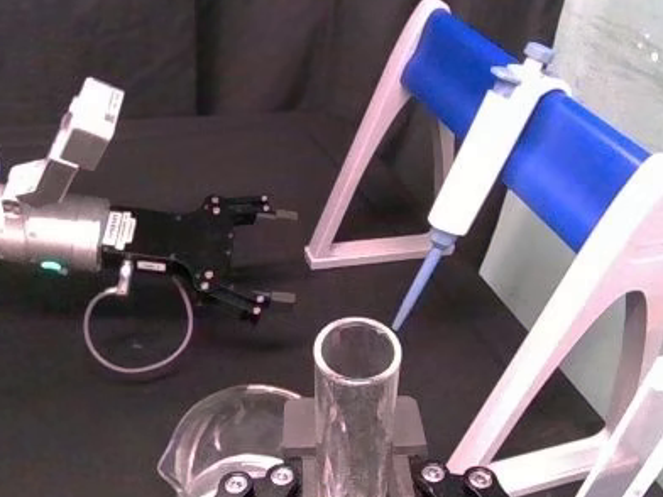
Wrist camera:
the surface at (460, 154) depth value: 18 inches
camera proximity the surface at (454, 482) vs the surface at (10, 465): the surface at (454, 482)
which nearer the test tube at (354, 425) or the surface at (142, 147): the test tube at (354, 425)
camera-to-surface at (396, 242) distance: 29 inches
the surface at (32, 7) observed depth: 30 inches
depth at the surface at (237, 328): 24 inches
